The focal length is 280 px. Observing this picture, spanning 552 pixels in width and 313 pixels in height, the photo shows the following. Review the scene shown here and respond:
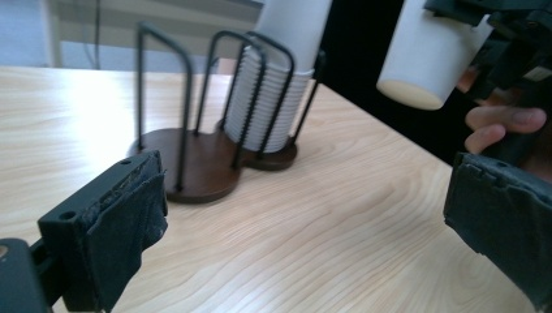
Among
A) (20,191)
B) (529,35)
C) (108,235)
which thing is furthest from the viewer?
(20,191)

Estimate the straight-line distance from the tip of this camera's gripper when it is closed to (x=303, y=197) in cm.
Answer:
19.4

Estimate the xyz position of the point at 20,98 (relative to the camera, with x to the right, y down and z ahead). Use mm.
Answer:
(-264, -60, 291)

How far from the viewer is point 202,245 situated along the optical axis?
21.4cm

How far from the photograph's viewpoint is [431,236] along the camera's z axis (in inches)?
12.39

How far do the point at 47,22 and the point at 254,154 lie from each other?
1408 mm

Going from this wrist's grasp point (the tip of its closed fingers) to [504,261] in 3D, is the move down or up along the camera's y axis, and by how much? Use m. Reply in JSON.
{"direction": "down", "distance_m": 0.020}

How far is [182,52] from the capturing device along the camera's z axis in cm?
17.7

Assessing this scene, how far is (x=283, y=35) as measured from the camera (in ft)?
0.855

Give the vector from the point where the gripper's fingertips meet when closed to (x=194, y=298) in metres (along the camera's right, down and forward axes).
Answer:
(-0.062, 0.085, 0.068)

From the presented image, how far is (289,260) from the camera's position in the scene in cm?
22.8

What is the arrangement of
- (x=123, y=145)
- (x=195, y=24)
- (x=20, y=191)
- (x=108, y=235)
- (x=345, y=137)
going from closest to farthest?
(x=108, y=235) < (x=20, y=191) < (x=123, y=145) < (x=345, y=137) < (x=195, y=24)

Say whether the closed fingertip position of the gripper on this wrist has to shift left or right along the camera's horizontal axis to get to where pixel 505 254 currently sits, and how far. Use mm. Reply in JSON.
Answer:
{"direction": "right", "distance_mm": 48}

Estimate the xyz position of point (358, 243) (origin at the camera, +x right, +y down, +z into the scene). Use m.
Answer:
(0.081, 0.084, 0.269)

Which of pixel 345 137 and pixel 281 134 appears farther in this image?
pixel 345 137

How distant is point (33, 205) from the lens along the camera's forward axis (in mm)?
198

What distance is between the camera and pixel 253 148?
320 mm

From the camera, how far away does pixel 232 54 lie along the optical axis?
176.4 centimetres

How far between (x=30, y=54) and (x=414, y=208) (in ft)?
7.338

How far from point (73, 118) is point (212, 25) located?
4.762 ft

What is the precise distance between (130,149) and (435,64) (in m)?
0.266

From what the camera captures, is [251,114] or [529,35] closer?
[529,35]

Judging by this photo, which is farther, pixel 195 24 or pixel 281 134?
pixel 195 24

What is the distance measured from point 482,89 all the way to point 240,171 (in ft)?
0.755

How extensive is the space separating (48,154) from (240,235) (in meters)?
0.179

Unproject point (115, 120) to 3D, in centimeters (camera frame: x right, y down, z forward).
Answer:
(-17.6, -3.9, 31.0)

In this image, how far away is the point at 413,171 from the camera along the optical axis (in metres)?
0.444
